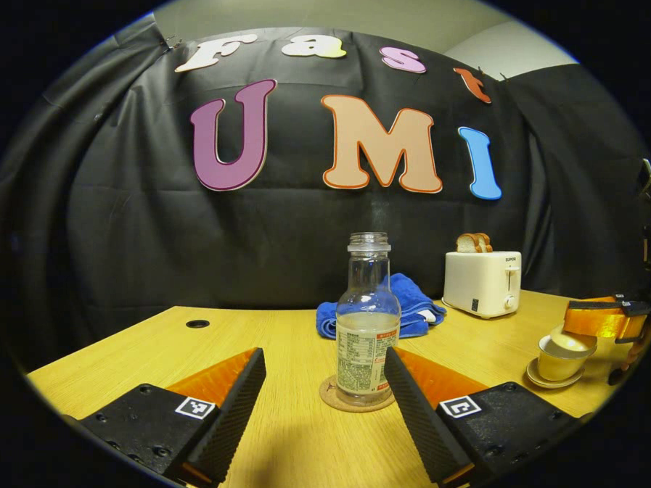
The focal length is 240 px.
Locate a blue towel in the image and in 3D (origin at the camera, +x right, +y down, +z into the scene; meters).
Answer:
(414, 305), at (0.166, 0.130, 0.398)

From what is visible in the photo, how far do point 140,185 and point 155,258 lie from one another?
8.91 inches

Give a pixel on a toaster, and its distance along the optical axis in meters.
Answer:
(482, 283), 0.387 meters

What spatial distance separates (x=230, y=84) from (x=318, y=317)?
2.350 ft

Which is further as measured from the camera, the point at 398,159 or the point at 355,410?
the point at 398,159

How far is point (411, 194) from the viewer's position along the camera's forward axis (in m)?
0.54

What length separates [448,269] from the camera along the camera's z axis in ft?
1.77

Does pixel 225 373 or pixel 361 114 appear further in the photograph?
pixel 361 114

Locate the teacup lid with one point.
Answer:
(572,342)

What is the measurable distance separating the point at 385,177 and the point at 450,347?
436 mm

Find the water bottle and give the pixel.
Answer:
(368, 327)

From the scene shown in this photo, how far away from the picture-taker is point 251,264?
51.4 cm

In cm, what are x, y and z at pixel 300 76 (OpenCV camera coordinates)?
(-7.0, -53.2, 48.4)

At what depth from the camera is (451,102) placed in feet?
1.83

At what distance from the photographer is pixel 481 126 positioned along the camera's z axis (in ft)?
1.89

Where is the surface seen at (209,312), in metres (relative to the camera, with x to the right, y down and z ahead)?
(-0.276, 0.184, 0.480)

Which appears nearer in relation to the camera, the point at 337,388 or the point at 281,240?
the point at 337,388

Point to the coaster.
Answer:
(356,404)

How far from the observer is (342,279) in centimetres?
53.9

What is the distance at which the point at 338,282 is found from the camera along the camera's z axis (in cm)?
53.8

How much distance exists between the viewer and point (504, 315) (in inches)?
14.98

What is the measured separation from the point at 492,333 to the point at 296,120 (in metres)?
0.67
